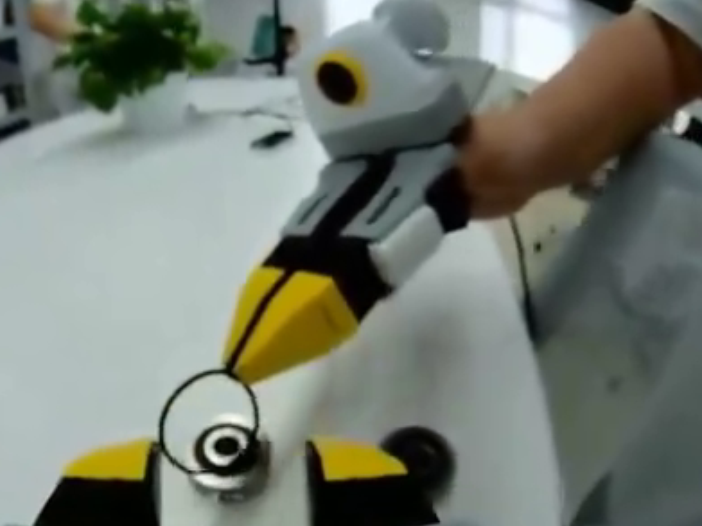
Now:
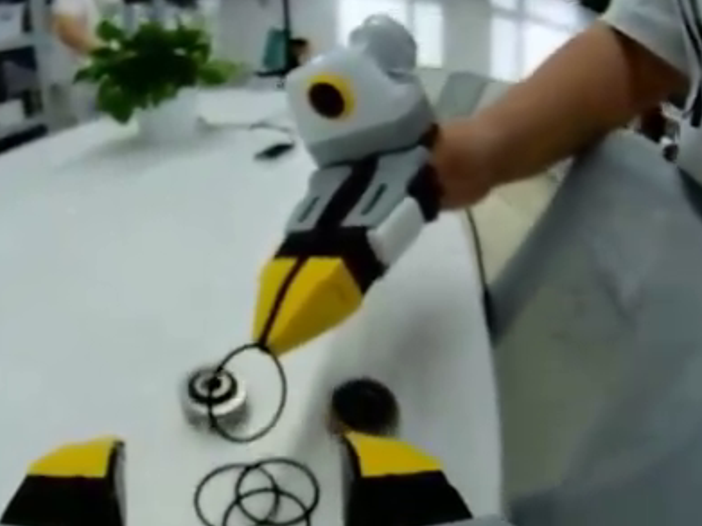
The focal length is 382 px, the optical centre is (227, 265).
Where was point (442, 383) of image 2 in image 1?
[495, 418]
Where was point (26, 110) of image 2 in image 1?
[8, 105]
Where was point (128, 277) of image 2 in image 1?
[112, 292]
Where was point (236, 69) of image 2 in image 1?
[225, 54]
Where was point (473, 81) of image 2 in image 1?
[480, 70]
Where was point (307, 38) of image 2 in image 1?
[296, 26]
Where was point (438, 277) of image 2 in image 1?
[473, 284]
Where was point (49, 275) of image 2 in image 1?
[21, 290]
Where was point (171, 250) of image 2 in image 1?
[162, 257]
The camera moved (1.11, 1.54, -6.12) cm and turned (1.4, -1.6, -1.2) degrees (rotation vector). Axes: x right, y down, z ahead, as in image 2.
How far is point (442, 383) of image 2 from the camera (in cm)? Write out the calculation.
Same point in image 1: (495, 418)
Lens distortion: too large to triangulate
Estimated depth ≈ 22.4 cm
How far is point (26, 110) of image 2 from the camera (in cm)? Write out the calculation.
Same point in image 1: (8, 105)
Lens distortion: too large to triangulate
Estimated depth ≈ 226.1 cm
